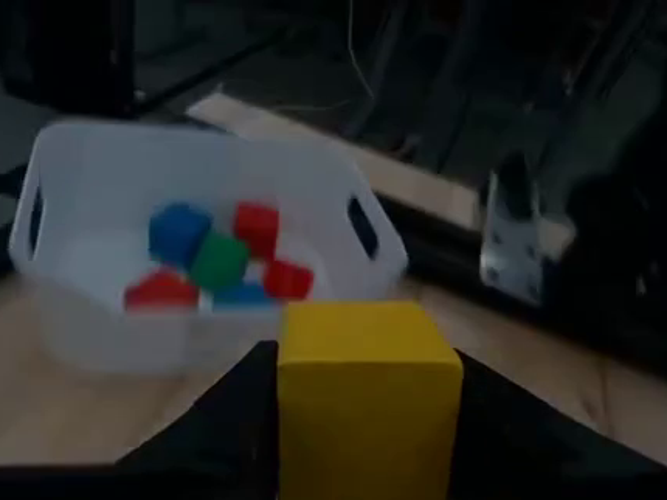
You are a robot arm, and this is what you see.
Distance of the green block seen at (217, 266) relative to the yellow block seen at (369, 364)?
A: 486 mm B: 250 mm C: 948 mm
B
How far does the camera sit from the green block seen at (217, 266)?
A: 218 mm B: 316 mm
B
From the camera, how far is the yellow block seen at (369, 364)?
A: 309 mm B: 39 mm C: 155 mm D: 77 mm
D
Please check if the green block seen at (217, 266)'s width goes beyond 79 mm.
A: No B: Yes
A
